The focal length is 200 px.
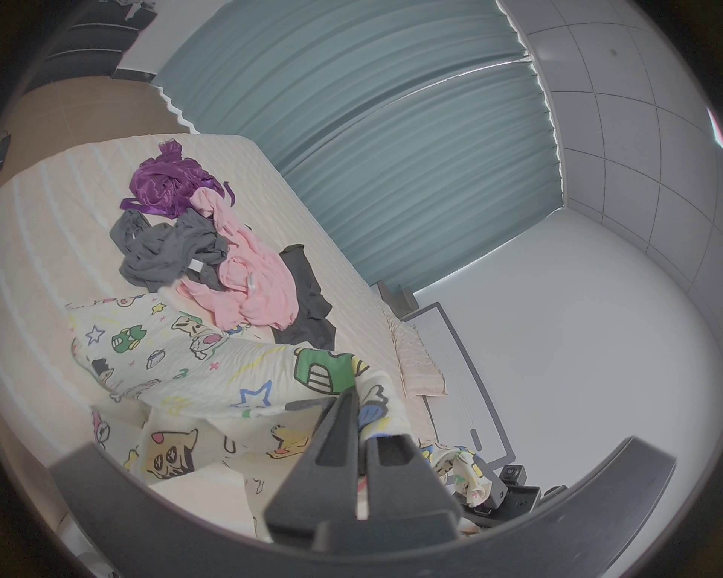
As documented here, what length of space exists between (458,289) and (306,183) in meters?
1.70

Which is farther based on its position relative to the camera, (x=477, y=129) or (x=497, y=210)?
(x=497, y=210)

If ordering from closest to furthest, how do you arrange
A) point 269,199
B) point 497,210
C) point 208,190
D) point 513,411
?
point 208,190, point 269,199, point 513,411, point 497,210

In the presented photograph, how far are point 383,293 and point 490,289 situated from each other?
1.06 metres

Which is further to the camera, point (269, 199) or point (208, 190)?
point (269, 199)

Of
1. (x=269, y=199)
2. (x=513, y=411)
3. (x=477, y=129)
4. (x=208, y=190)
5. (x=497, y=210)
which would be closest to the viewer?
(x=208, y=190)

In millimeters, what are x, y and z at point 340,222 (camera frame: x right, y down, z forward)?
(-166, -562, 1603)

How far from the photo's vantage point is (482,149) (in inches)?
49.81

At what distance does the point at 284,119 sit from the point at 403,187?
105.9 cm

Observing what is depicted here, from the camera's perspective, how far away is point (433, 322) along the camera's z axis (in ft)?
5.69

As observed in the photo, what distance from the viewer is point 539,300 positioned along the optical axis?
4.109 feet

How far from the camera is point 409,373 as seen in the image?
3.792 feet

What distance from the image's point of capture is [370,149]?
4.154ft

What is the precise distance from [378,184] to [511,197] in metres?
1.36

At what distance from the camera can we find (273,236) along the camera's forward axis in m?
0.68

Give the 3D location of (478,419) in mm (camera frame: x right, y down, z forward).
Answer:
(765, 850, 1002)

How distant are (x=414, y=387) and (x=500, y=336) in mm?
817

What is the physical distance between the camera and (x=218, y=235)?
33.1 centimetres

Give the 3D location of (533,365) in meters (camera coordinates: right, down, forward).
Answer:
(1.187, 0.527, 1.004)

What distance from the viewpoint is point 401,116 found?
1115mm

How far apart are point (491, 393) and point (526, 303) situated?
2.632ft

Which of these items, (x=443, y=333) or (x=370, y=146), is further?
(x=443, y=333)

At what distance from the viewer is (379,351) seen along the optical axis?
1040mm
